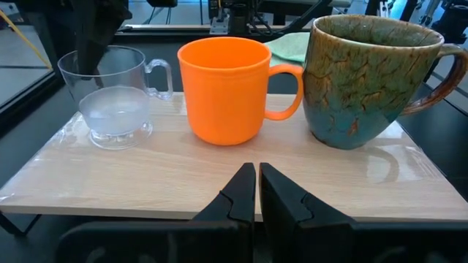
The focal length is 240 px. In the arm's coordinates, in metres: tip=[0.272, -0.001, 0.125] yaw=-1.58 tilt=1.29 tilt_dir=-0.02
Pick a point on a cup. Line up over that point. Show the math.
Cup: at (111, 93)
Where the gripper would land: (250, 257)
Offset right in the picture: about -0.126 m
Offset up in the picture: about 0.123 m
Picture right, in the arm's axes = (cos(yaw), sin(yaw)) = (cos(-1.58), sin(-1.58)) = (-0.009, -1.000)
Picture up, in the arm's axes = (-sin(yaw), cos(yaw)) = (1.000, -0.009)
Move = offset right * picture right + offset up * picture up = -0.126 * (-0.009, -1.000) + 0.123 * (1.000, -0.009) = (0.124, 0.125) m
Target = tip + move = (0.272, -0.001) + (0.124, 0.125) = (0.396, 0.124) m
Distance to move = sqrt(0.124^2 + 0.125^2) = 0.176 m
Lined up to begin with (within 0.02 m)? 0.176 >= 0.02, so no
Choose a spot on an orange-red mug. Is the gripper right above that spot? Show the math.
Orange-red mug: at (220, 123)
Where the gripper would land: (250, 257)
Offset right in the picture: about -0.024 m
Offset up in the picture: about 0.105 m
Picture right, in the arm's axes = (cos(yaw), sin(yaw)) = (cos(-1.58), sin(-1.58)) = (-0.009, -1.000)
Picture up, in the arm's axes = (-sin(yaw), cos(yaw)) = (1.000, -0.009)
Move = offset right * picture right + offset up * picture up = -0.024 * (-0.009, -1.000) + 0.105 * (1.000, -0.009) = (0.105, 0.023) m
Target = tip + move = (0.272, -0.001) + (0.105, 0.023) = (0.377, 0.022) m
Distance to move = sqrt(0.105^2 + 0.023^2) = 0.107 m
Lined up (within 0.02 m)? 0.107 >= 0.02, so no
